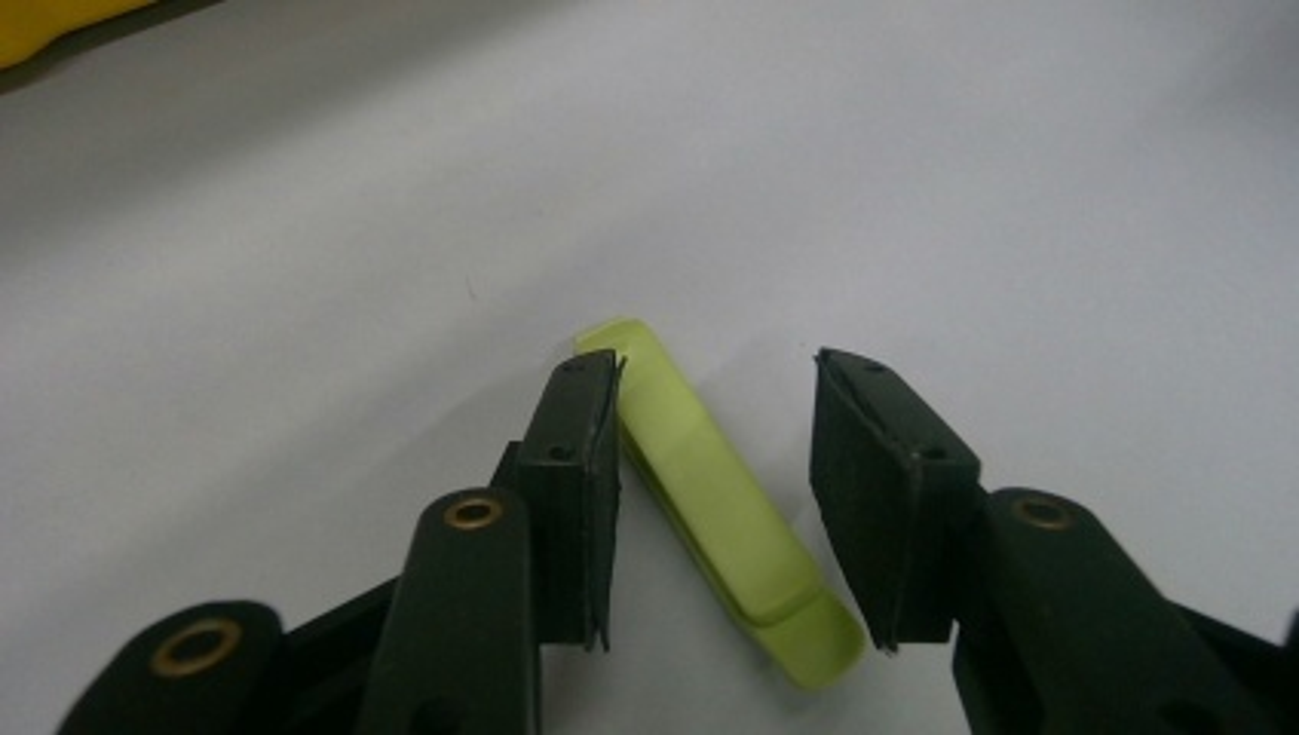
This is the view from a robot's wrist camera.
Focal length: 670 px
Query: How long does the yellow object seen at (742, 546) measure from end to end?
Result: 68 mm
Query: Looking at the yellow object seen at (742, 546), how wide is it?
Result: 14 mm
